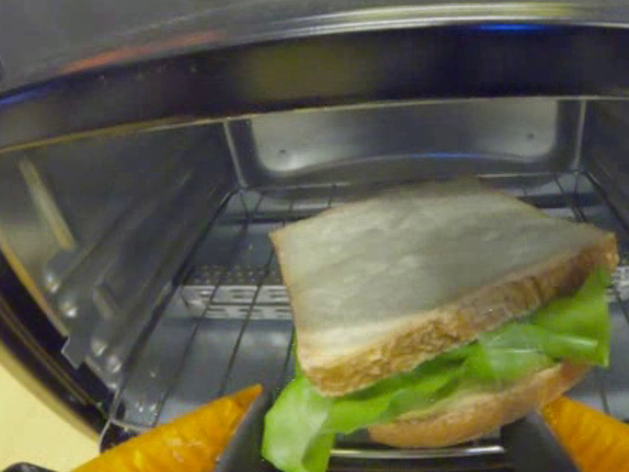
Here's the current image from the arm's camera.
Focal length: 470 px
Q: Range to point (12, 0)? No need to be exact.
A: roughly 450 mm
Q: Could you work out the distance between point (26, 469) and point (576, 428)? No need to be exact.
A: roughly 143 mm
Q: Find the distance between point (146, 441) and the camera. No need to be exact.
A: roughly 110 mm
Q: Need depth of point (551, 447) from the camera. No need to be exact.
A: roughly 97 mm
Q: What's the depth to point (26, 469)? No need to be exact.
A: roughly 78 mm
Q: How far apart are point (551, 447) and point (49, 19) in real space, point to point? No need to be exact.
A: roughly 672 mm
